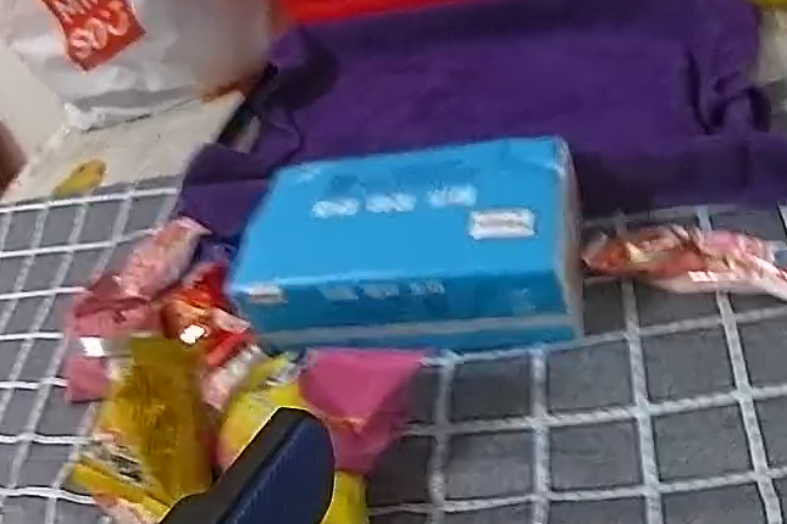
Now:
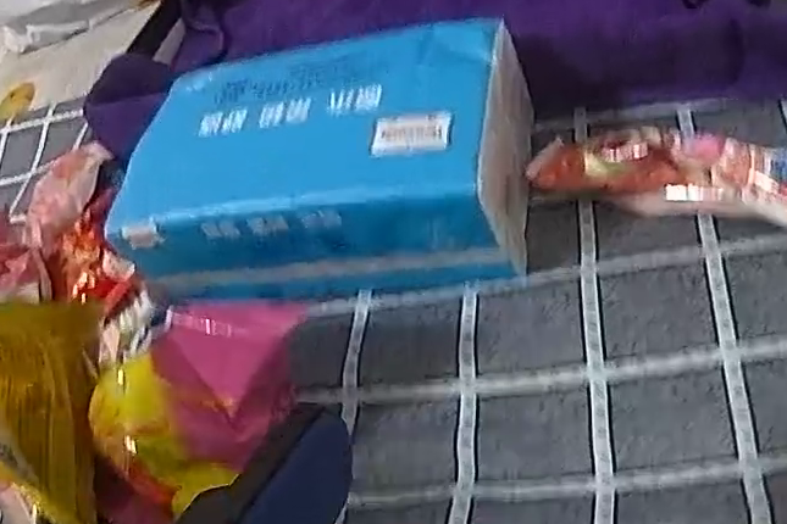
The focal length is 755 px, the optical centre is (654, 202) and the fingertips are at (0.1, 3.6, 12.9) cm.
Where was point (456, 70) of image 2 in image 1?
[532, 176]
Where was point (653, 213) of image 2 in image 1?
[681, 291]
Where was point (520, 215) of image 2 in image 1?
[578, 291]
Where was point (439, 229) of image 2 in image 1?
[523, 298]
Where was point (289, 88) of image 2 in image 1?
[393, 184]
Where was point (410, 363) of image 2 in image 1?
[492, 404]
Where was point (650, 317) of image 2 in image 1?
[682, 368]
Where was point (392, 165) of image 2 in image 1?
[488, 246]
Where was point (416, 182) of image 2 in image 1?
[508, 260]
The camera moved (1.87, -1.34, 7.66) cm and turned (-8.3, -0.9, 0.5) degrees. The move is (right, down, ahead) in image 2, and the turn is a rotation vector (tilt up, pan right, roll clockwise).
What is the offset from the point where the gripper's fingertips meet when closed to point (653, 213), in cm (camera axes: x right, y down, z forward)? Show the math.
Same point in image 1: (681, 291)
Lens distortion: small
Without the rotation = (681, 291) rotated by (8.3, 0.9, -0.5) degrees = (693, 181)
Disparity in x = 693 - 653 = 40 px
Pixels from centre = 693 - 654 = 39 px
Depth = (focal length * move right - pixels from centre * move ahead) / disparity = (755 * 1.87 - 39 * 7.66) / 40 = (1411.85 - 298.74) / 40 = 1113.11 / 40 = 27.8 cm
Right of the camera = (x - centre x) * depth / focal length = (653 - 654) * 27.8 / 755 = 0.0 cm
Down from the camera = (y - centre y) * depth / focal length = (213 - 202) * 27.8 / 755 = 0.4 cm
From the fingertips = (right, down, depth) - fingertips = (0.0, 0.4, 27.8) - (0.1, 3.6, 12.9) = (-0.1, -3.2, 14.9) cm
Between the fingers? no
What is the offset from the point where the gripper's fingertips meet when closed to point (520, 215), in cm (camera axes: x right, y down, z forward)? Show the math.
Same point in image 1: (578, 291)
Lens distortion: small
Without the rotation = (578, 291) rotated by (8.3, 0.9, -0.5) degrees = (591, 182)
Disparity in x = 591 - 520 = 71 px
Pixels from centre = 591 - 654 = -63 px
Depth = (focal length * move right - pixels from centre * move ahead) / disparity = (755 * 1.87 - (-63) * 7.66) / 71 = (1411.85 - (-482.58)) / 71 = 1894.43 / 71 = 26.7 cm
Right of the camera = (x - centre x) * depth / focal length = (520 - 654) * 26.7 / 755 = -4.7 cm
Down from the camera = (y - centre y) * depth / focal length = (215 - 202) * 26.7 / 755 = 0.5 cm
From the fingertips = (right, down, depth) - fingertips = (-4.7, 0.5, 26.7) - (0.1, 3.6, 12.9) = (-4.8, -3.1, 13.8) cm
Between the fingers? no
